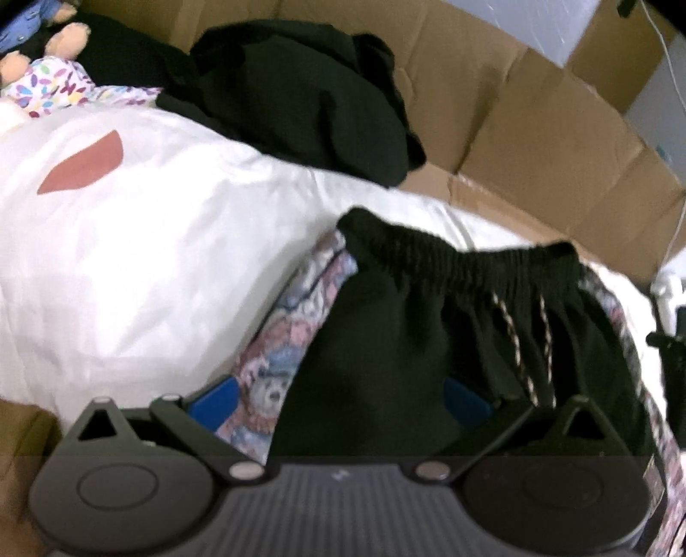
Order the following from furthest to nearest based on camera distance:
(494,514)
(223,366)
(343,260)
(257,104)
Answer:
(257,104) > (343,260) > (223,366) > (494,514)

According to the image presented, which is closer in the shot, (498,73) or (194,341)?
(194,341)

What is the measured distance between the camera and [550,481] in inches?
1.84

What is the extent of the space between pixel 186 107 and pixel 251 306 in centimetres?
23.0

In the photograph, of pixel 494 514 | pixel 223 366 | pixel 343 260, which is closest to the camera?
pixel 494 514

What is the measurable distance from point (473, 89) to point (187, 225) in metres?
0.347

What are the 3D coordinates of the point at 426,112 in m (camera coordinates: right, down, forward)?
(0.109, -0.242, 0.342)

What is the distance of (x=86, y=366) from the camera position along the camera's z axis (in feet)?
0.492

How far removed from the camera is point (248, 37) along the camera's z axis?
0.220 meters

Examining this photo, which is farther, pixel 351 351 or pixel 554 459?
pixel 351 351

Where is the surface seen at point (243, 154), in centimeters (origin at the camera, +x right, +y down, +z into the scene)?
(-9.1, -13.8, 26.5)

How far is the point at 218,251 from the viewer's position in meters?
0.217

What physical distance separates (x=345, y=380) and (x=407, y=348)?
0.159 ft

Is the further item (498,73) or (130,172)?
(498,73)

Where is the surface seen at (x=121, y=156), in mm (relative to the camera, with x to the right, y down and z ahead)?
(-173, -115, 187)

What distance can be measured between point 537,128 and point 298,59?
29.1 centimetres

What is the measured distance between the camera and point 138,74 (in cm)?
26.4

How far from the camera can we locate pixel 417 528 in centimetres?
4.2

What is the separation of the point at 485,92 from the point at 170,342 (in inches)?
16.10

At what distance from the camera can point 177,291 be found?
19.3 cm

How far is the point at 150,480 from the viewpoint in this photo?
50mm

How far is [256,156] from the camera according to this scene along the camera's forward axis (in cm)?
27.4

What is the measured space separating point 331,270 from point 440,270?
0.080 meters
